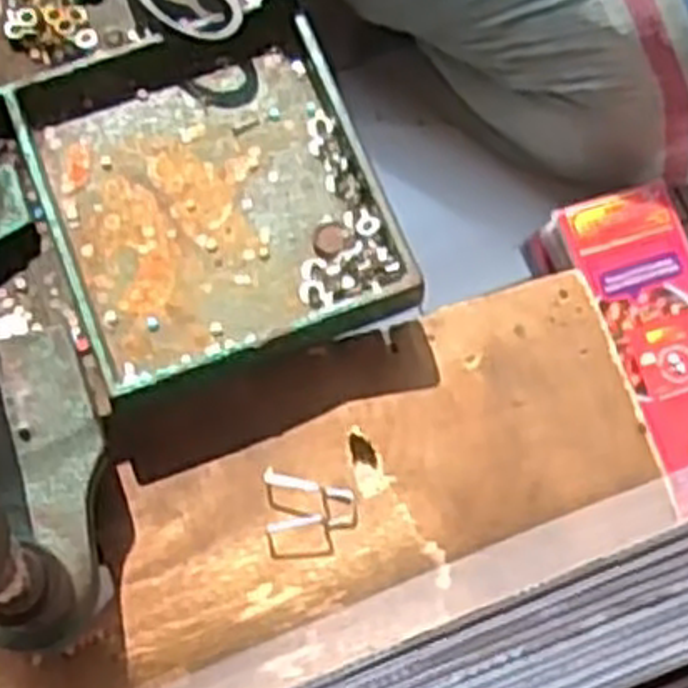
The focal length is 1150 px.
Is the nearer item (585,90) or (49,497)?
(49,497)

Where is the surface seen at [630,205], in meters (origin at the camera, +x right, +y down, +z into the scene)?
(0.291, -0.140, 1.177)

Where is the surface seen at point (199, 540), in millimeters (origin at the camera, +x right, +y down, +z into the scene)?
(-57, 78, 455)

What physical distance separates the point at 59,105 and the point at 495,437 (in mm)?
233

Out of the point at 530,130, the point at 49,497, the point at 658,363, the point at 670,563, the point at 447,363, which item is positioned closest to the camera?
the point at 670,563

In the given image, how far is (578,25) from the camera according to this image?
3.674 feet

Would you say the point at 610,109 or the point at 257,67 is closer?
the point at 257,67

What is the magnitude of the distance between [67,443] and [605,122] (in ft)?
2.917

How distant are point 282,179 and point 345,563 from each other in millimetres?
162

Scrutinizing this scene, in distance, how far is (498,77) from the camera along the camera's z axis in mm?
1214

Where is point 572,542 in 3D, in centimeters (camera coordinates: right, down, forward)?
(9.2, 8.0, 46.0)

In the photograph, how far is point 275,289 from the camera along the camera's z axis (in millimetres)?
472

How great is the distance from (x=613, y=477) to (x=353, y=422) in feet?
0.359

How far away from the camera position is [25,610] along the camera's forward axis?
0.381 metres

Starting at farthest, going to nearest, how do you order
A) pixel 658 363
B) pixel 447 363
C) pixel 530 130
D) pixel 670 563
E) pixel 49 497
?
1. pixel 530 130
2. pixel 658 363
3. pixel 447 363
4. pixel 49 497
5. pixel 670 563

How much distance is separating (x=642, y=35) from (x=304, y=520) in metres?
0.803

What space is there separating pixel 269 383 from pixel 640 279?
76.3cm

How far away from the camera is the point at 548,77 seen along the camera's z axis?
46.58 inches

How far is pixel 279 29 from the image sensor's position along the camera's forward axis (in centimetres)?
50.9

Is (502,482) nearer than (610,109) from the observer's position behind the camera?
Yes

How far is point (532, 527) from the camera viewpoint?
46.2 cm

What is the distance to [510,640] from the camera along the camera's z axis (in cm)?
33.6

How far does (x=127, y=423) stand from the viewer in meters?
0.463
